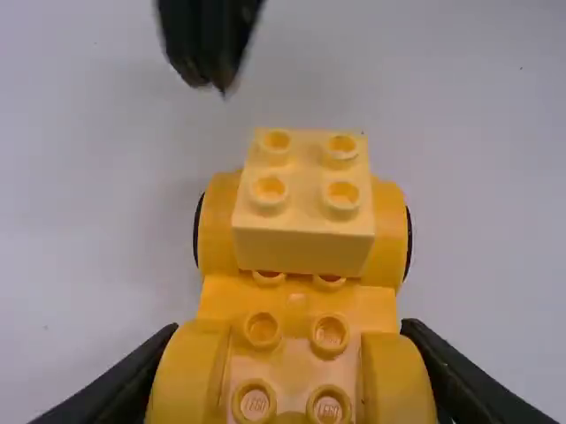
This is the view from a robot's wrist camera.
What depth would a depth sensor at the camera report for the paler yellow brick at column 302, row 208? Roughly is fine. 3 in
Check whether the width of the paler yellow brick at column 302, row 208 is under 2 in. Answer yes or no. yes
